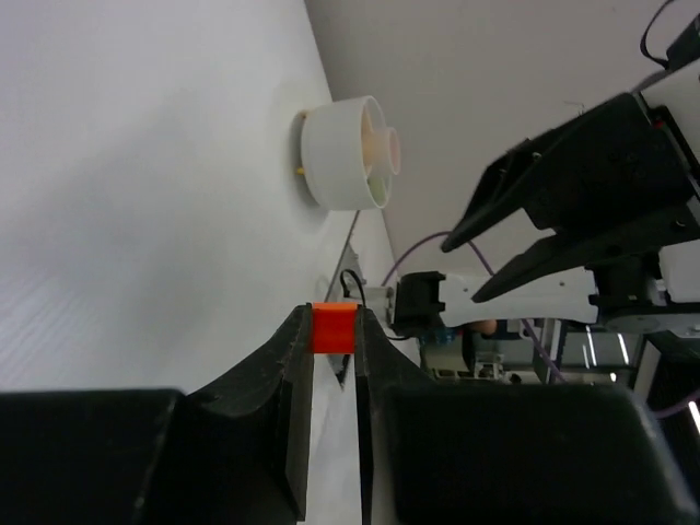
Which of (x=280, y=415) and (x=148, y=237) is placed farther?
(x=148, y=237)

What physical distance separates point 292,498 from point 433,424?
0.07 metres

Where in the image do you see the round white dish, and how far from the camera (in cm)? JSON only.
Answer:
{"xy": [327, 152], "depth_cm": 53.0}

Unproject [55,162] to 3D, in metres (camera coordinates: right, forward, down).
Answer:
(-0.179, 0.254, -0.060)

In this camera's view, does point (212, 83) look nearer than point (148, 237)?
No

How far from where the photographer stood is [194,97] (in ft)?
1.23

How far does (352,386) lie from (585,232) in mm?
524

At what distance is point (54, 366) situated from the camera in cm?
24.8

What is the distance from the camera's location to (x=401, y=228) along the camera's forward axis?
3.084 feet

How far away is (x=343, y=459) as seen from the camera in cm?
65.8

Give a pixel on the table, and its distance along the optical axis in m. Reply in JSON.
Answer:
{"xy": [130, 220], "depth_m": 0.305}

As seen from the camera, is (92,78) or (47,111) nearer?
(47,111)

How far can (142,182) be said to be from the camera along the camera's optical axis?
31.7 centimetres

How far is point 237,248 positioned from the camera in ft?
1.41

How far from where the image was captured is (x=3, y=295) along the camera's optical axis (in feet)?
0.73

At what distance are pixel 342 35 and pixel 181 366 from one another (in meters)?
0.58

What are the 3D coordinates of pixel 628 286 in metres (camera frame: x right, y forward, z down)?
(0.328, 0.508, 0.028)

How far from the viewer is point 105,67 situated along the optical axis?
29.1 cm

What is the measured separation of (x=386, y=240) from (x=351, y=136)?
1.496 ft
